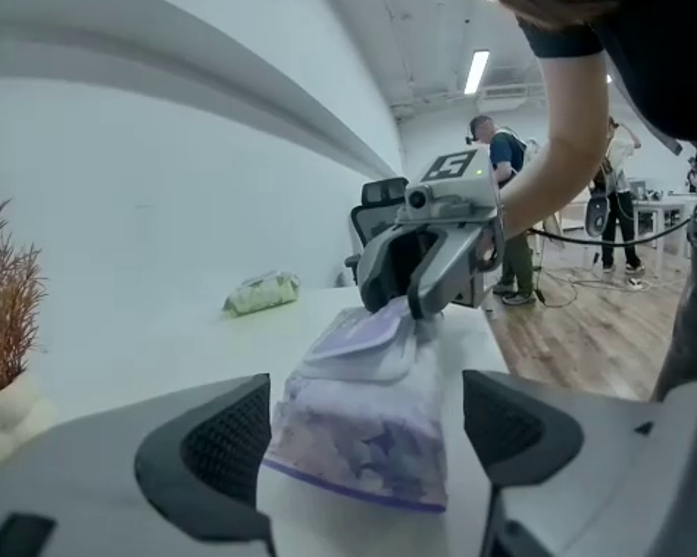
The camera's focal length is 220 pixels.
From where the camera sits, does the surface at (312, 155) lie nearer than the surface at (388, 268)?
no

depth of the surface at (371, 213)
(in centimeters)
148.2 centimetres

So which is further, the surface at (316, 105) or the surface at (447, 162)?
the surface at (316, 105)

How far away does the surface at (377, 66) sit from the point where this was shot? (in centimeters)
241.9 centimetres

